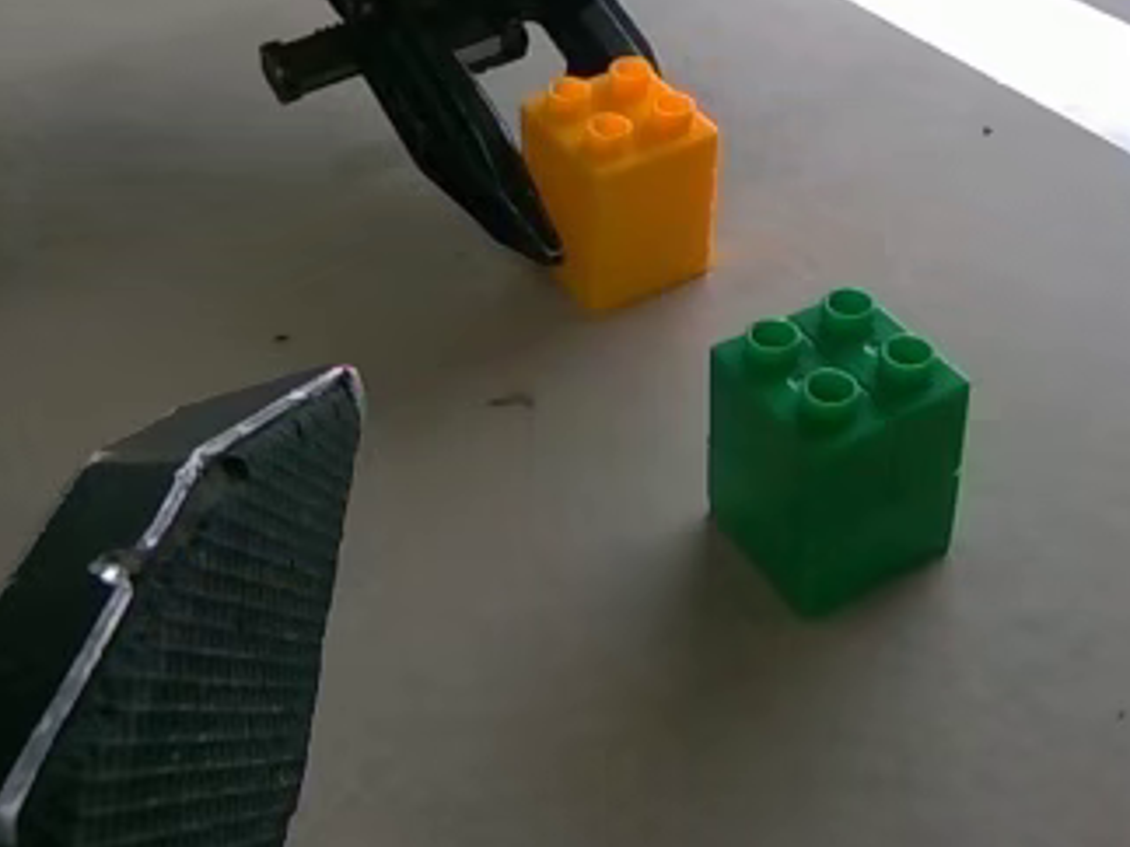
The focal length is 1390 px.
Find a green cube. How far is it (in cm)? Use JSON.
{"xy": [837, 411], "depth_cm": 20.4}
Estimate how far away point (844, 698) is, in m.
0.21
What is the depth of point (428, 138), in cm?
29.2
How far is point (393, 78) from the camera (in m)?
0.29
